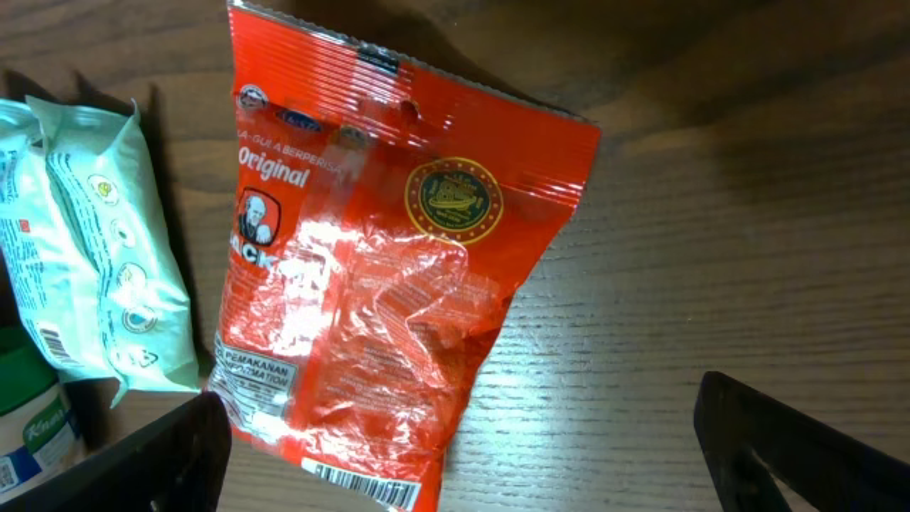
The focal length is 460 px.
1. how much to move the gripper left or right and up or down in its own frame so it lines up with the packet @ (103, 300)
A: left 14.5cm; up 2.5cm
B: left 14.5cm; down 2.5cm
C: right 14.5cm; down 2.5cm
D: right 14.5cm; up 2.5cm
B
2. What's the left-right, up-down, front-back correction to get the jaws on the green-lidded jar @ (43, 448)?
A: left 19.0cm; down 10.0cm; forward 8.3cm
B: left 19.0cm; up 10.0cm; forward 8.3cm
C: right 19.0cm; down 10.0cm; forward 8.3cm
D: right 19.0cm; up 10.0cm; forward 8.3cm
A
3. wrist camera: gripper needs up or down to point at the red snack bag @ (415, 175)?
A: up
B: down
A
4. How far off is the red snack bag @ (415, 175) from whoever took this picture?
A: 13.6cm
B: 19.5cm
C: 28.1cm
A
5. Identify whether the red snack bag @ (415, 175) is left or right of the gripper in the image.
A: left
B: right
A
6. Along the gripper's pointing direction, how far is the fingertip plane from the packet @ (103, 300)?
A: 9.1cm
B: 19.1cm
A
